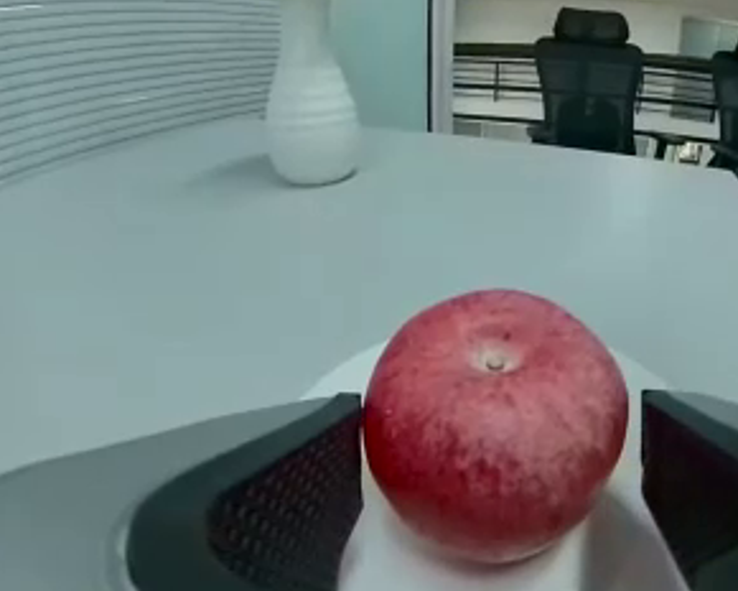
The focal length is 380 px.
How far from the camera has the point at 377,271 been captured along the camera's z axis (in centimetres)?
26.0

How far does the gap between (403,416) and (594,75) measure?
73.41 inches

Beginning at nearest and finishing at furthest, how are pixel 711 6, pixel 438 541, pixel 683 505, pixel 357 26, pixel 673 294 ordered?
pixel 683 505, pixel 438 541, pixel 673 294, pixel 357 26, pixel 711 6

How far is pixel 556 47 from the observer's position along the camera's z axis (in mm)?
1354

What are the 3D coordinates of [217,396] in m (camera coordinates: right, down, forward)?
(-0.069, 0.046, 0.186)

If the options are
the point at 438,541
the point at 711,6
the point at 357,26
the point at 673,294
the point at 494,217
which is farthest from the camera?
the point at 711,6

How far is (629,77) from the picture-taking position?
4.109 ft

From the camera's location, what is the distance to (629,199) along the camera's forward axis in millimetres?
312

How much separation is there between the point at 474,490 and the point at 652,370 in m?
0.127

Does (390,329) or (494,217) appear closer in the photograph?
(390,329)

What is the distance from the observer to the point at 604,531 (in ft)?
0.314

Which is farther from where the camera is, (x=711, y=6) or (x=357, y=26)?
(x=711, y=6)

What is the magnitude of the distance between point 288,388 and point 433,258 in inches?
5.13

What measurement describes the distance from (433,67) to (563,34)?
70.4 centimetres

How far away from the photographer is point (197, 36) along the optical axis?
2.637 ft

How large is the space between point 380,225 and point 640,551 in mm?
277

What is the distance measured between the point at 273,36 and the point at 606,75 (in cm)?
140.5

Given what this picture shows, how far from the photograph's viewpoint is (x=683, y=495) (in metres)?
0.058

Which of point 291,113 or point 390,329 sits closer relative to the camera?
point 390,329

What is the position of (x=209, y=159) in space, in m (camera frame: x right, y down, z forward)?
(-0.245, -0.190, 0.574)

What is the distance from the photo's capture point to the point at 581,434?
0.075m

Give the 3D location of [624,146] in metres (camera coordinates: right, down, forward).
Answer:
(1.142, -0.669, 1.391)

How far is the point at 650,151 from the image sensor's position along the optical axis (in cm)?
129.9
